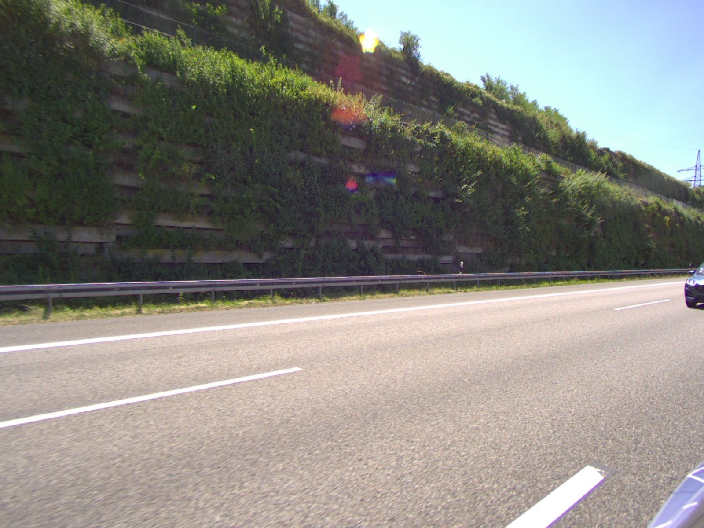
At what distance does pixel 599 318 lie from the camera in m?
10.9

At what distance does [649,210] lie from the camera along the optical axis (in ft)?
167

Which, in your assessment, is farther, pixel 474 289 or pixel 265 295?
pixel 474 289

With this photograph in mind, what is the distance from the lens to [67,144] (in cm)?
1344

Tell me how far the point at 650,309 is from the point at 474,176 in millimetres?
15033

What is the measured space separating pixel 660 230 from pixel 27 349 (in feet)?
206

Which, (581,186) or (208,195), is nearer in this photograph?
(208,195)

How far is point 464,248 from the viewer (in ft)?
86.6

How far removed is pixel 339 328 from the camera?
914 centimetres

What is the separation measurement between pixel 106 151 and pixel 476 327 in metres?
12.5

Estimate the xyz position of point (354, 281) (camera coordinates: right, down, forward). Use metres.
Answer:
(0.11, 0.63, 16.23)

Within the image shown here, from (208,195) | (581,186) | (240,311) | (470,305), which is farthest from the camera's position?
(581,186)

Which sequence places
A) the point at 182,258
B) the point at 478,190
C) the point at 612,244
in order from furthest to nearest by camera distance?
1. the point at 612,244
2. the point at 478,190
3. the point at 182,258

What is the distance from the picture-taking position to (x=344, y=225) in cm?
1998

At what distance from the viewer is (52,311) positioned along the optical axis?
402 inches

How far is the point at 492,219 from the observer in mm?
27387

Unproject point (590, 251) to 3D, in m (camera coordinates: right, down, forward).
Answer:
(19.80, -1.03, 36.36)

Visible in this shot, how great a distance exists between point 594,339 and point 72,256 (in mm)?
13821

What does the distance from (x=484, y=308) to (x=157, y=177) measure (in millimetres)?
11573

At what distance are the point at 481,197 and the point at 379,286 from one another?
11.8m

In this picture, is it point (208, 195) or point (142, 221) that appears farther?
point (208, 195)

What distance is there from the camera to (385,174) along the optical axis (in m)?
22.6

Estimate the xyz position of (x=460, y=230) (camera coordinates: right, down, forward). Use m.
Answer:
(6.40, -1.91, 25.83)
